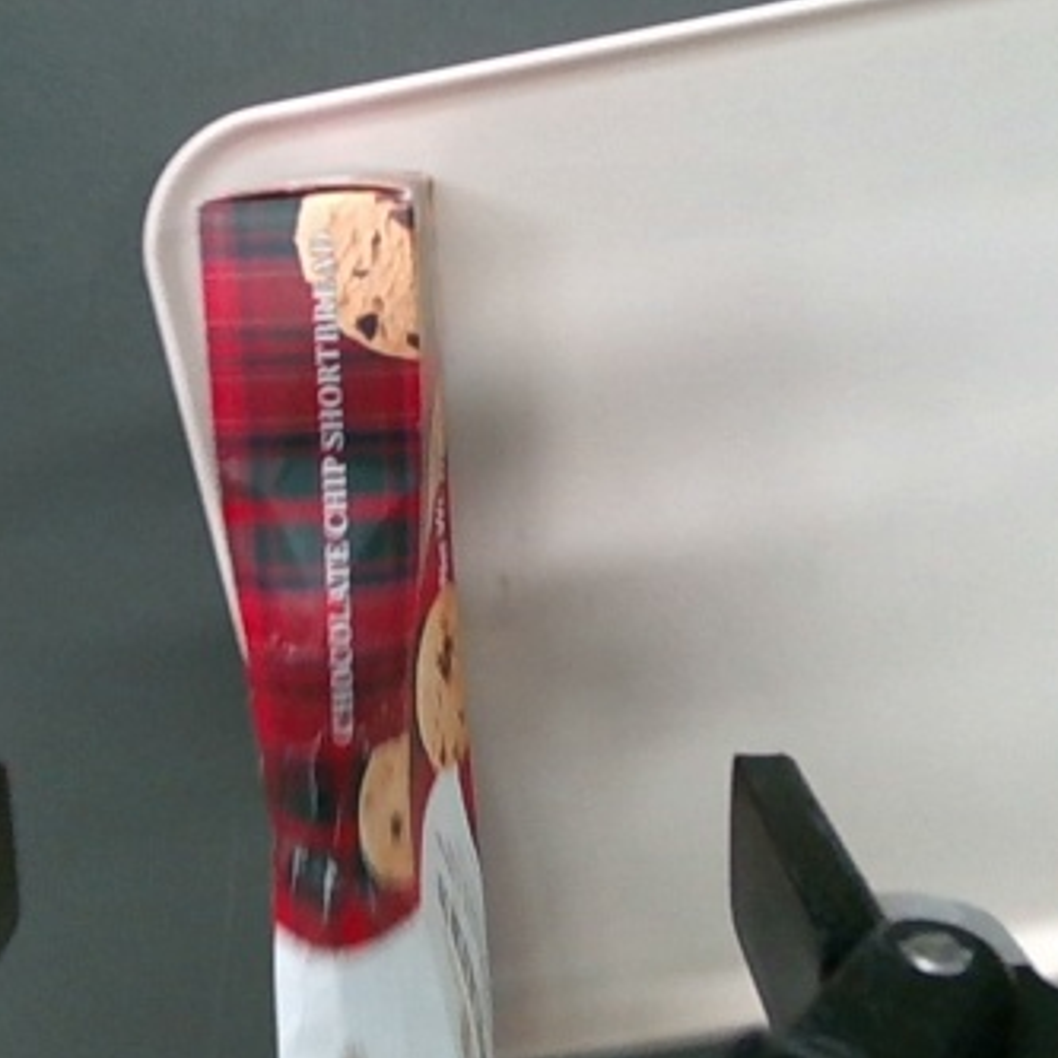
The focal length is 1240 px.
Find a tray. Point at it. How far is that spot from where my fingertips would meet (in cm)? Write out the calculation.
Where the fingertips would meet: at (362, 764), depth ≈ 16.3 cm
Tray: at (957, 351), depth ≈ 27.6 cm
Ahead = object depth − fingertip depth = 27.6 − 16.3 = 11.3 cm
Right of the fingertips ≈ 12.5 cm
Down from the fingertips ≈ -5.6 cm
Straight-line distance = √(ahead² + right² + down²) = √(11.3² + 12.5² + (-5.6)²) = 17.8 cm
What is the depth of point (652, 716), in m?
0.297
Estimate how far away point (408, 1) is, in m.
0.271
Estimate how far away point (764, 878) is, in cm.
13.0
